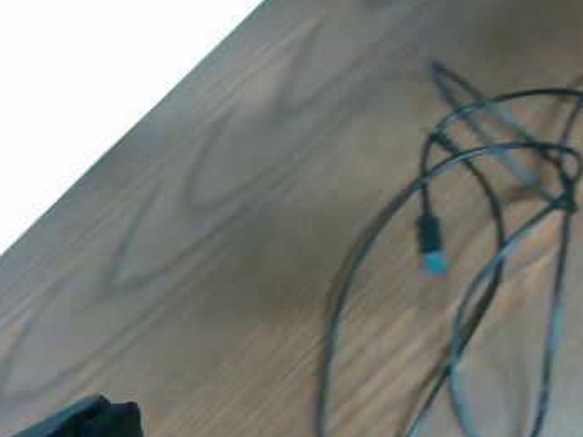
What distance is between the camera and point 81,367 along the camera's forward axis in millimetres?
436

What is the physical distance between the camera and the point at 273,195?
0.44 m

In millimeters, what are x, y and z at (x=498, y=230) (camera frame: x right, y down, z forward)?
(149, 8, 374)

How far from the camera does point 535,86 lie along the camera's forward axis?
40.9 centimetres

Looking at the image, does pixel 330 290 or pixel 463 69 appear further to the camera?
pixel 463 69

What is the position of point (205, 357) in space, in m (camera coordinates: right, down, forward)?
(-0.061, 0.101, 0.408)

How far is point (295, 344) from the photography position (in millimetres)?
390

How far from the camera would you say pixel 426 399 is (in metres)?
0.35

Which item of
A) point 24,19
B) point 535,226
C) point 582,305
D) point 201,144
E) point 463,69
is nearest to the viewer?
point 582,305

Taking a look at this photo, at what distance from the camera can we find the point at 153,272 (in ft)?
1.47

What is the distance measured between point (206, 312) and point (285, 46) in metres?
0.24

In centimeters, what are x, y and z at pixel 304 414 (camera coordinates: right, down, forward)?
(0.9, 13.3, 36.9)

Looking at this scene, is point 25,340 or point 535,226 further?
point 25,340

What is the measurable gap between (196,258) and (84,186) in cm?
13.3

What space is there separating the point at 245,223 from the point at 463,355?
196 millimetres

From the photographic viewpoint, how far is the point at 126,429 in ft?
0.33

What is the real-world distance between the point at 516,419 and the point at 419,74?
279 mm

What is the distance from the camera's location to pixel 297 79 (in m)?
0.48

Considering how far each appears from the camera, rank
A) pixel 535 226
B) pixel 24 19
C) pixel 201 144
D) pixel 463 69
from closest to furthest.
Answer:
pixel 535 226
pixel 24 19
pixel 463 69
pixel 201 144

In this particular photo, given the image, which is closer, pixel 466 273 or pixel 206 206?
pixel 466 273

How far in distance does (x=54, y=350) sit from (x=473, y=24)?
0.43 m

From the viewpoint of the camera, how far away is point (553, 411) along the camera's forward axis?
31.9 centimetres

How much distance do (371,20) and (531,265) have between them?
26.0 centimetres
